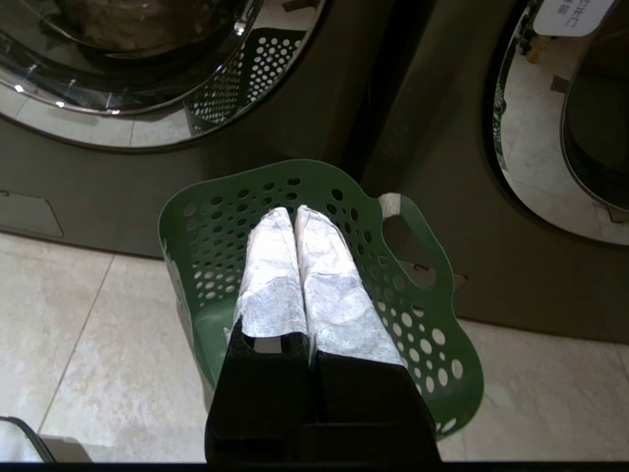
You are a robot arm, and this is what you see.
### Give me the width of the laundry basket located at <249, 74>, please. I need it in millimeters. Number only.
54

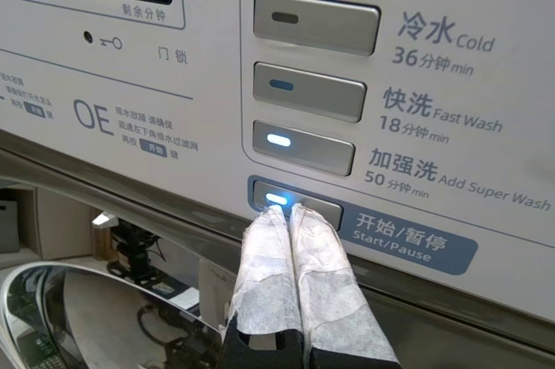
### Give me the width of the grey button located at <322, 95>, please. I need it in millimeters. Number only.
11

